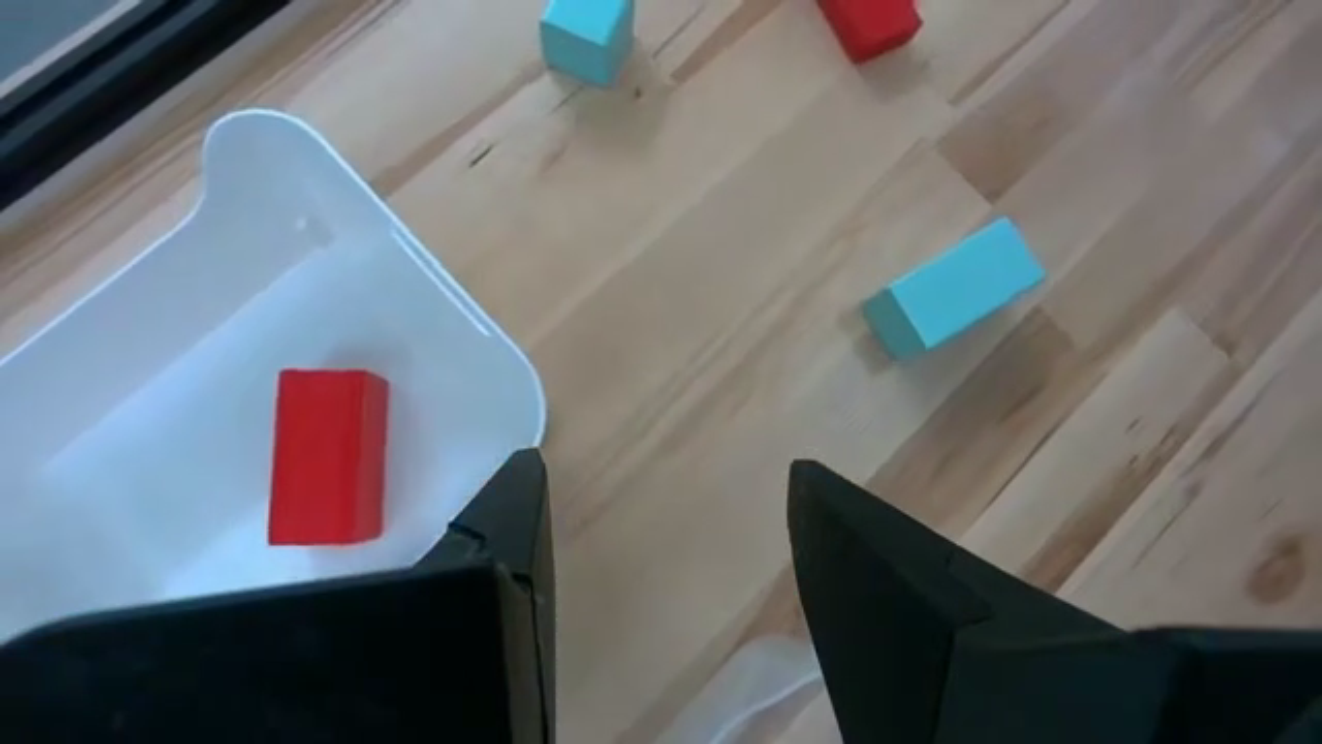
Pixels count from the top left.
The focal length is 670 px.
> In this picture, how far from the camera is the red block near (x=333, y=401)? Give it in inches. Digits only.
9.1
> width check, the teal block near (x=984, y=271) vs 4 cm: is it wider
No.
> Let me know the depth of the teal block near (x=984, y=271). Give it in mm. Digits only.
259
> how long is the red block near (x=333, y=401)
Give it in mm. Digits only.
59
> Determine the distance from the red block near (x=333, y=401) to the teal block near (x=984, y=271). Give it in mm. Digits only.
246
